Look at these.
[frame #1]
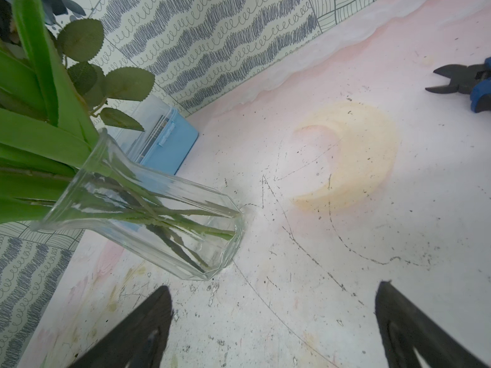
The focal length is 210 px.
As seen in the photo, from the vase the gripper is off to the right.
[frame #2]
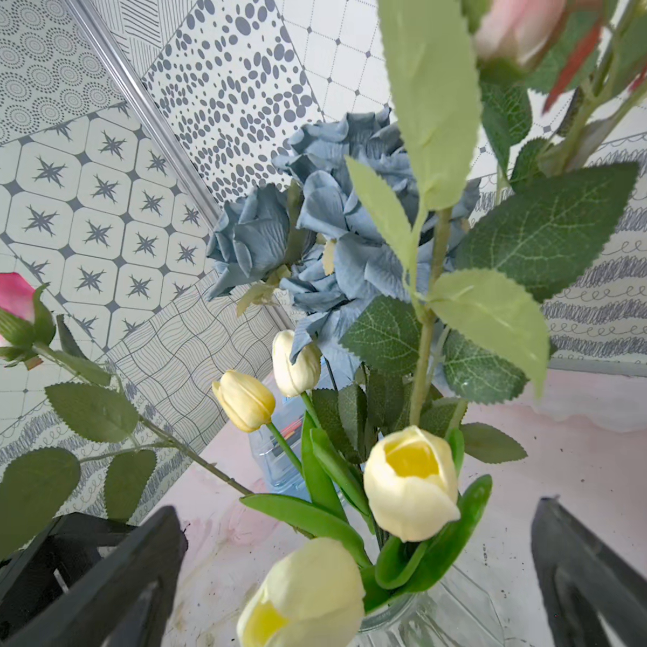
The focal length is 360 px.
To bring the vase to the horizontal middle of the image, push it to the left.
